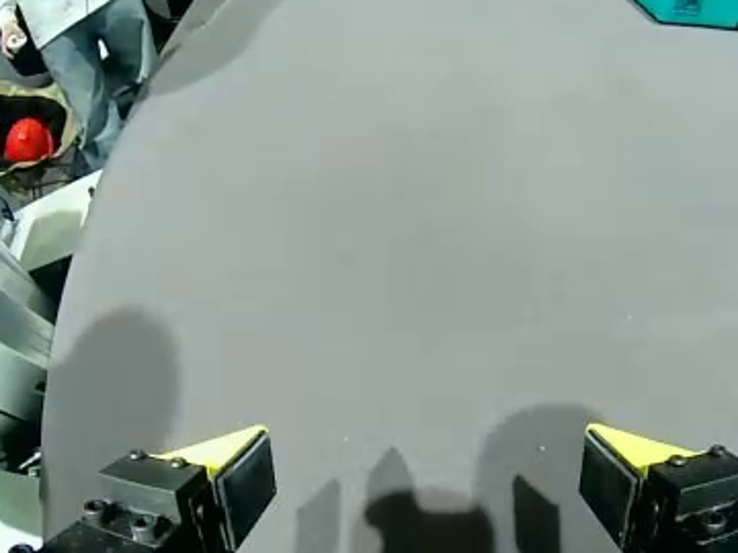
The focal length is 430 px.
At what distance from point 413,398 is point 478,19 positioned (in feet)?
1.245

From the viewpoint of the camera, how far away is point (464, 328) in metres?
0.229

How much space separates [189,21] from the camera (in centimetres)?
55.5

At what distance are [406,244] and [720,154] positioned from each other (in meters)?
0.258

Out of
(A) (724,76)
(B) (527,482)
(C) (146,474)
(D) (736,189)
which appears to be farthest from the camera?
(A) (724,76)

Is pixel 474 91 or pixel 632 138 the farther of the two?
pixel 474 91

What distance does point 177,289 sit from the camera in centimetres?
28.7

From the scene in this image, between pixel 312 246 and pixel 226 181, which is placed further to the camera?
pixel 226 181

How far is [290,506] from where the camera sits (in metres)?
0.201

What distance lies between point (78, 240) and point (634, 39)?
0.577 m

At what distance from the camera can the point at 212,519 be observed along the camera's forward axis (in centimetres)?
7.6

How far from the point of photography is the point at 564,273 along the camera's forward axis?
0.231m

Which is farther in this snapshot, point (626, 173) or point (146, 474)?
point (626, 173)

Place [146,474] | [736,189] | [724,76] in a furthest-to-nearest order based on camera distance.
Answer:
[724,76], [736,189], [146,474]

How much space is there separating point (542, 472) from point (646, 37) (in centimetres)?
42.5

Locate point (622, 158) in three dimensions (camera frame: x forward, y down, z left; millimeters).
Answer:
(261, -85, -176)

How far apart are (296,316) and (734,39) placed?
1.825 feet

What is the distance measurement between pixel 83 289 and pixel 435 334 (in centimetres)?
29.5

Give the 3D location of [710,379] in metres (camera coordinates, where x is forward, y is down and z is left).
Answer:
(0.178, 0.057, -0.184)

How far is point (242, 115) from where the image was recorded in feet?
1.219

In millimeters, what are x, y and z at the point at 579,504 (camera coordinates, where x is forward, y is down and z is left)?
(170, 111, -98)

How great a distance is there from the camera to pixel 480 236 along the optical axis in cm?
25.5

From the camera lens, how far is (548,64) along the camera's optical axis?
1.071ft
